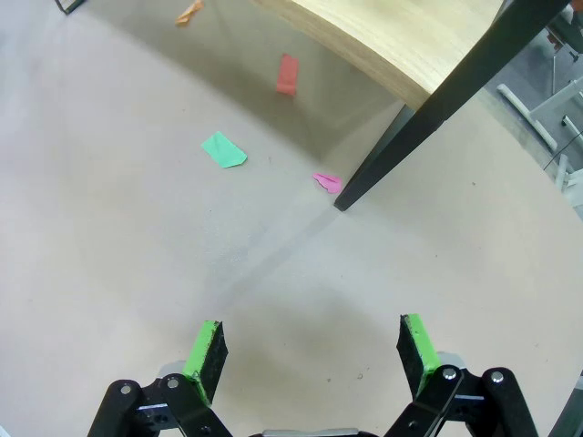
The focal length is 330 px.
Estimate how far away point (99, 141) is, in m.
0.258
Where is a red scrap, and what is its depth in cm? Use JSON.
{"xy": [287, 74], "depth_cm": 28.7}
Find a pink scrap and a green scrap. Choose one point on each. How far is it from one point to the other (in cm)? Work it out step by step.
Pink scrap: pixel (327, 182), depth ≈ 27.1 cm
Green scrap: pixel (223, 150), depth ≈ 26.7 cm
Offset across the image ≈ 9.1 cm
Depth offset = 27.1 - 26.7 = 0.4 cm
Distance = √(offset across the image² + depth offset²) = √(9.1² + 0.4²) = 9.1 cm
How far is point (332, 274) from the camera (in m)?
0.261
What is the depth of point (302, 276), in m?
0.259
